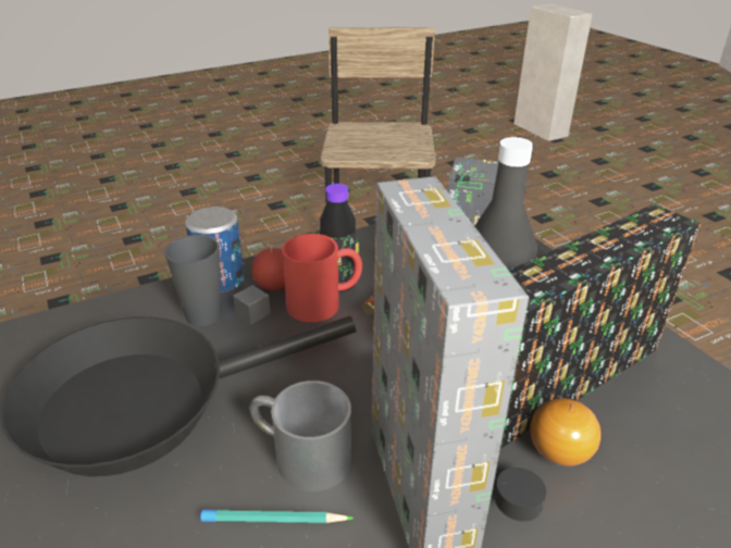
The picture puts the mug at pixel [309, 419] at a depth of 27.1 in.
Of the box at pixel [595, 308] and the cup at pixel [196, 277], the one in front from the camera's view is the box.
From the spot at pixel [436, 430] to the cup at pixel [196, 277] it is 18.0 in.
In this image, the depth of the spot at pixel [436, 430] is roughly 17.8 in.
Going straight from the box at pixel [595, 308] to the pan at pixel [126, 391] covers 21.4 in.
The picture puts the pan at pixel [126, 391] at a depth of 29.4 in.
The spot at pixel [557, 258] appears at a camera distance of 26.0 in.
